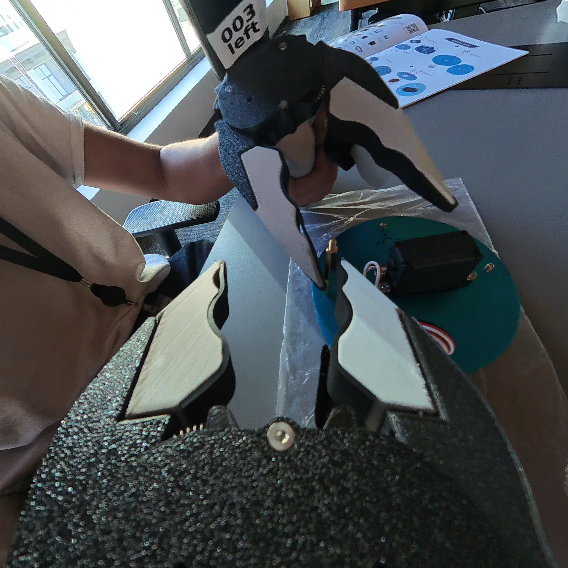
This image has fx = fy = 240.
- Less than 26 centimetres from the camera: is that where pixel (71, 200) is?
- no
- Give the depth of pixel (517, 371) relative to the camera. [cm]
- 15.3 centimetres
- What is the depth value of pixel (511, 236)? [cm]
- 20.4 centimetres
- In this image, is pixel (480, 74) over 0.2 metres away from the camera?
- yes
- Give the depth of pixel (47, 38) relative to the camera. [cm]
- 127.8 centimetres
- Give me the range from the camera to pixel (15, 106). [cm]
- 28.0 centimetres
